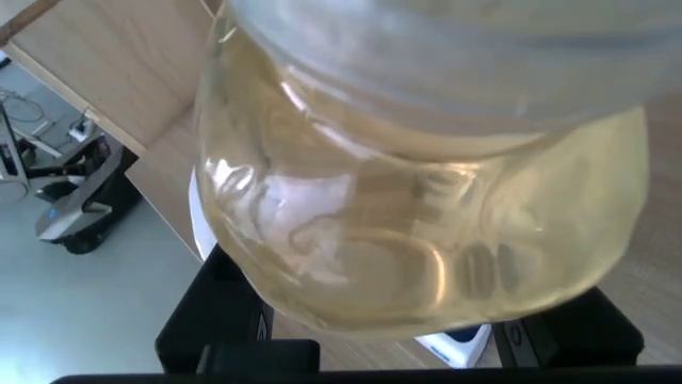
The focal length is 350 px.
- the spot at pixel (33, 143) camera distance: 6.0 ft
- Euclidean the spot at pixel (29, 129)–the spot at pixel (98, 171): 2.5 ft
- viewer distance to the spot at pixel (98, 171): 4.8 ft
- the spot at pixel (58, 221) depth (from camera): 4.4 ft
